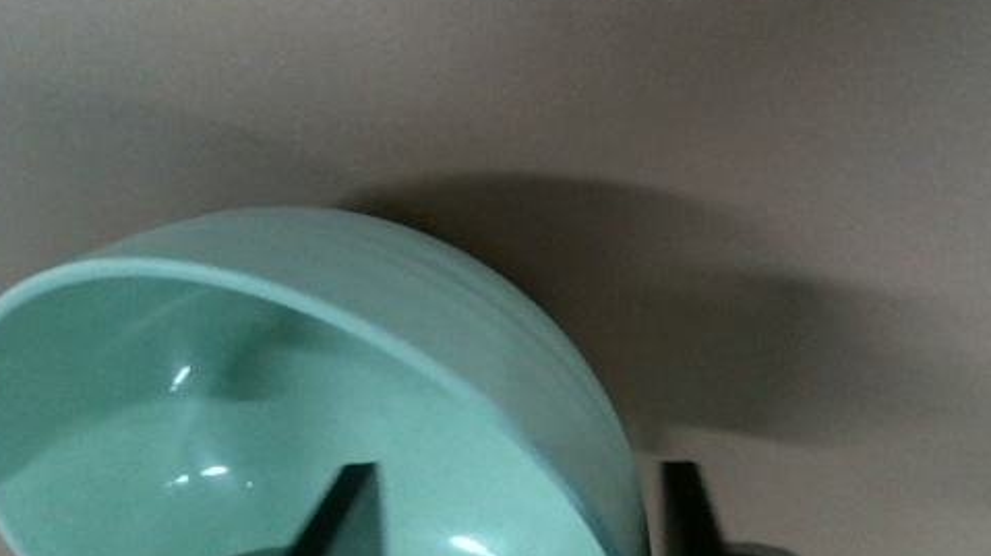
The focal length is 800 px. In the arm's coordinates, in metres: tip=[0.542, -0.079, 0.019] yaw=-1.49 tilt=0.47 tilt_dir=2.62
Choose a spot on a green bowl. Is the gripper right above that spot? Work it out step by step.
Green bowl: at (220, 428)
Where the gripper would land: (552, 420)
Offset right in the image: about -0.082 m
Offset up in the image: about -0.010 m
Image right, in the arm's axes = (cos(yaw), sin(yaw)) = (cos(-1.49), sin(-1.49)) = (0.081, -0.997)
Image up, in the arm's axes = (-sin(yaw), cos(yaw)) = (0.997, 0.081)
Move = offset right * image right + offset up * image up = -0.082 * (0.081, -0.997) + (-0.010) * (0.997, 0.081) = (-0.017, 0.081) m
Goal = tip + move = (0.542, -0.079) + (-0.017, 0.081) = (0.525, 0.002) m
Distance to move = sqrt((-0.017)^2 + 0.081^2) = 0.083 m
Lined up (within 0.02 m)? 0.083 >= 0.02, so no
